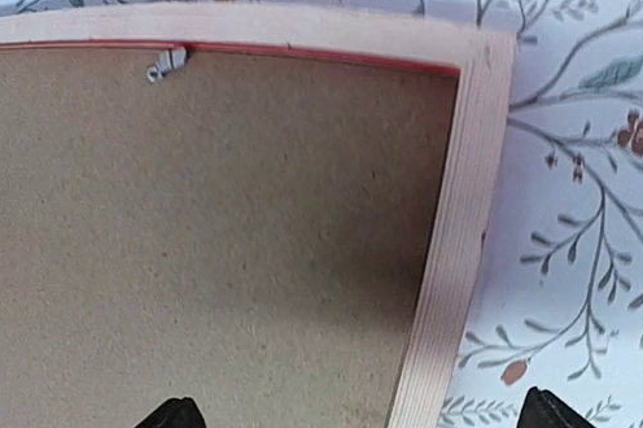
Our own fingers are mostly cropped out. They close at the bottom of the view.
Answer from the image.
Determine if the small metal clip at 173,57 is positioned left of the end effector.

yes

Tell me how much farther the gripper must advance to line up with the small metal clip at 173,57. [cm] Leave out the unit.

10.6

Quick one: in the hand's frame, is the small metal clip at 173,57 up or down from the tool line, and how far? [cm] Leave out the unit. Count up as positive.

6.9

